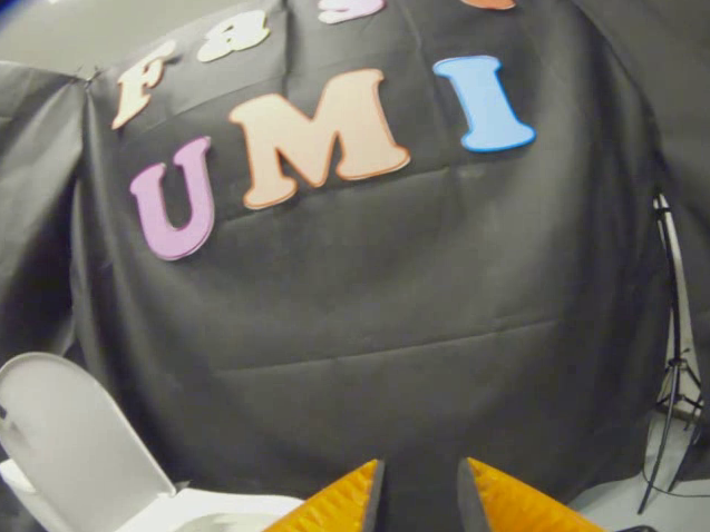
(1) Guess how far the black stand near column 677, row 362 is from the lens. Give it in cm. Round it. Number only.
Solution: 61
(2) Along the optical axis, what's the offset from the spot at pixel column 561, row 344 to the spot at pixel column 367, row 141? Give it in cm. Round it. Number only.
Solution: 12
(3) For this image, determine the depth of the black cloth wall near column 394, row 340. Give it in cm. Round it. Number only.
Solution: 68
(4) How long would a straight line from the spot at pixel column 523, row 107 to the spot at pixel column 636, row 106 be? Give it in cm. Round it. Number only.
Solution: 33
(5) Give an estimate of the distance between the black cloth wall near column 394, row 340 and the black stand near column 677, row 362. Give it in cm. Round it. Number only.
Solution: 75
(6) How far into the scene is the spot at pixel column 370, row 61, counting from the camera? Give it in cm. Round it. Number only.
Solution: 74
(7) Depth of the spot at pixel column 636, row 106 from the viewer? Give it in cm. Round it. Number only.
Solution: 60
